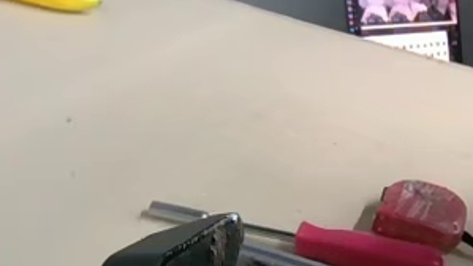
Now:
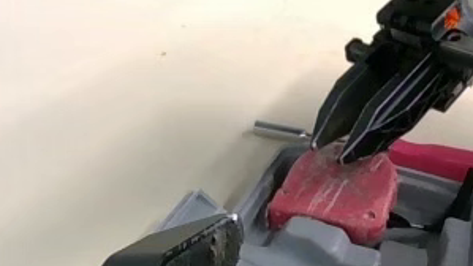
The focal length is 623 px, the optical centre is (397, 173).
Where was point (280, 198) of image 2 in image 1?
out of view
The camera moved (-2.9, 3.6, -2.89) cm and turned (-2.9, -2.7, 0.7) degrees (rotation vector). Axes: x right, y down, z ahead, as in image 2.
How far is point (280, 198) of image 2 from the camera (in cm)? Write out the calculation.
In image 1: out of view, so can't triangulate
Depth by eye ≈ 30.3 cm
